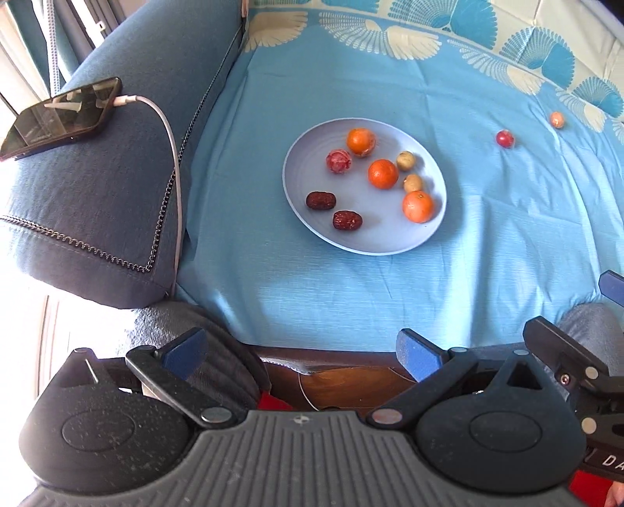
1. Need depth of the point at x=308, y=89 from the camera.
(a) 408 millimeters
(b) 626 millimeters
a
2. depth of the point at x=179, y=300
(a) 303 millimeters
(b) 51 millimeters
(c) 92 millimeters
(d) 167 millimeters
a
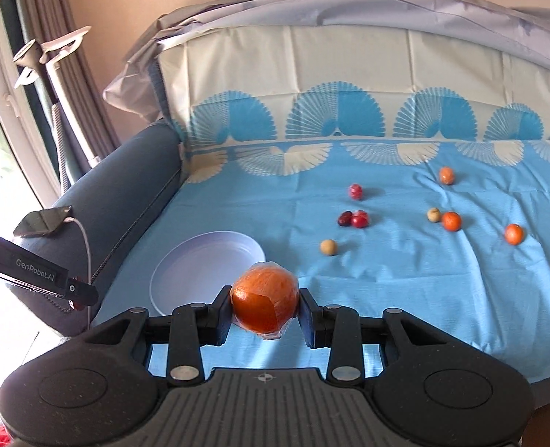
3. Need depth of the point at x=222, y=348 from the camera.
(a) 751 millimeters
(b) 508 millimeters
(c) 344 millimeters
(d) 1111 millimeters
c
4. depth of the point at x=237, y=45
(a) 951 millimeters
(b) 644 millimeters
b
